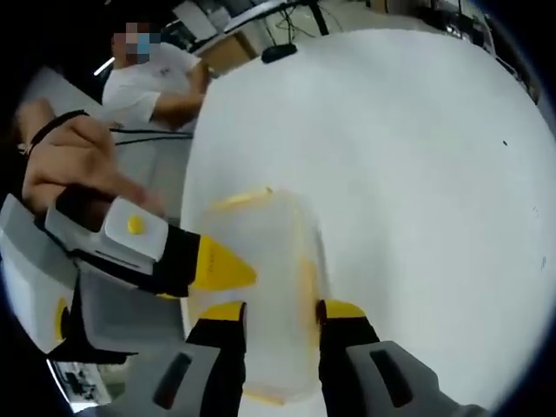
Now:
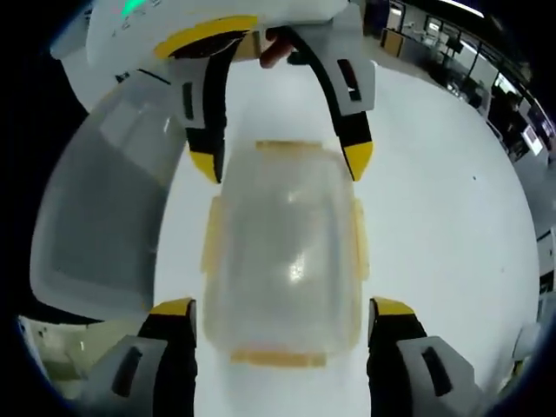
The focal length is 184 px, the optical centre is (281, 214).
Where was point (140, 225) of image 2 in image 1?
hidden
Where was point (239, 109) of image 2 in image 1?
[221, 137]
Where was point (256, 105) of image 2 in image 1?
[236, 126]
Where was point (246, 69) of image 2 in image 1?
[225, 83]
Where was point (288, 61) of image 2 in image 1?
[264, 60]
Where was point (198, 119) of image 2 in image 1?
moved
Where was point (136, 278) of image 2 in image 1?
[169, 318]
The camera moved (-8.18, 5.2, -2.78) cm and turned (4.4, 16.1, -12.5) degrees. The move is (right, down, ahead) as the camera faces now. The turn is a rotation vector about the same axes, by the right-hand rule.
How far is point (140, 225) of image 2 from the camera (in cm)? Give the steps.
Same point in image 1: hidden, so can't triangulate
Depth: about 21.3 cm
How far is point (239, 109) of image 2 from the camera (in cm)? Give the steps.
Same point in image 1: (221, 137)
Lens distortion: too large to triangulate
Depth: about 30.8 cm
